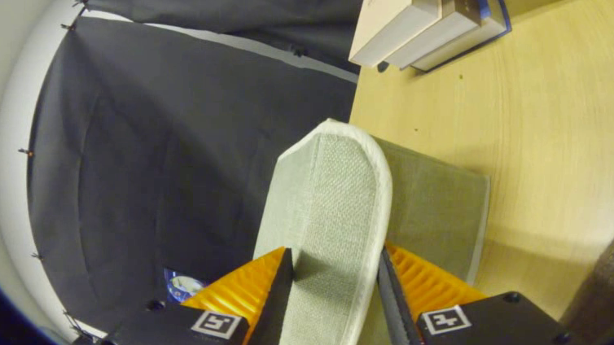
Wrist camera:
### Which of pixel (x=247, y=289) and pixel (x=304, y=76) is the camera farther from?
(1) pixel (x=247, y=289) (2) pixel (x=304, y=76)
2

### Based on this photo, what's the distance between the pale fabric slipper @ (x=323, y=250) and pixel (x=179, y=228)?
(1) 0.998 m (2) 0.475 m
1

### Looking at this photo, would you say the pale fabric slipper @ (x=323, y=250) is nearer to the camera than pixel (x=339, y=11)?
(1) Yes (2) No
1

### Depth estimate for pixel (x=111, y=142), please.
(1) 0.432 m (2) 0.880 m
2

### Which sits closer to the camera, pixel (x=470, y=41) or pixel (x=446, y=192), in this frame?
(1) pixel (x=446, y=192) (2) pixel (x=470, y=41)
1

### If I drew a straight line from pixel (x=339, y=11) to pixel (x=470, y=41), how long would it be?
(1) 0.516 m (2) 0.294 m (3) 0.167 m (4) 0.095 m
1

### what depth is pixel (x=179, y=228) at
(1) 0.967 m (2) 1.498 m
1

